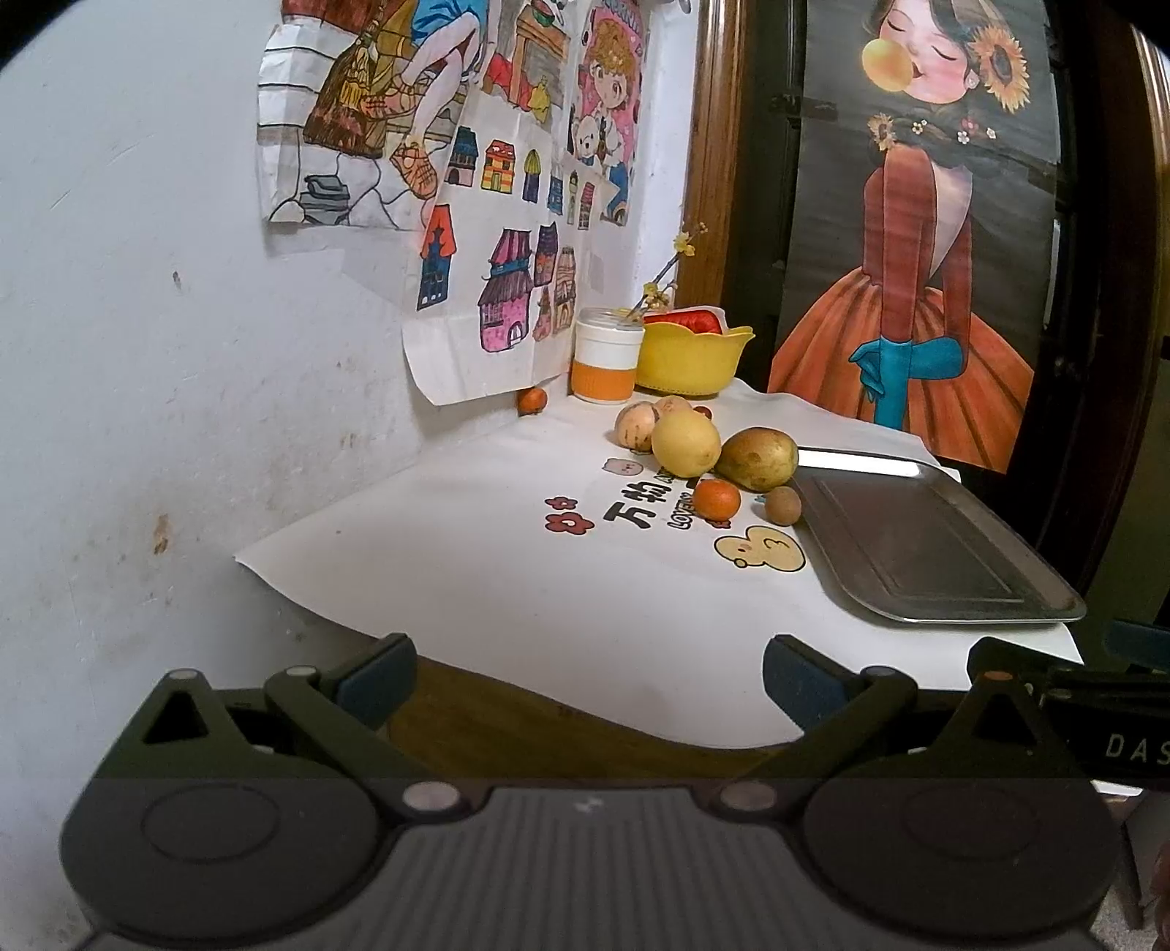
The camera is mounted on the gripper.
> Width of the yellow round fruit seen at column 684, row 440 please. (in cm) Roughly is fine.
5 cm.
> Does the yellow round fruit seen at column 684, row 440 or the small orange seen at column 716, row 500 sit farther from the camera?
The yellow round fruit.
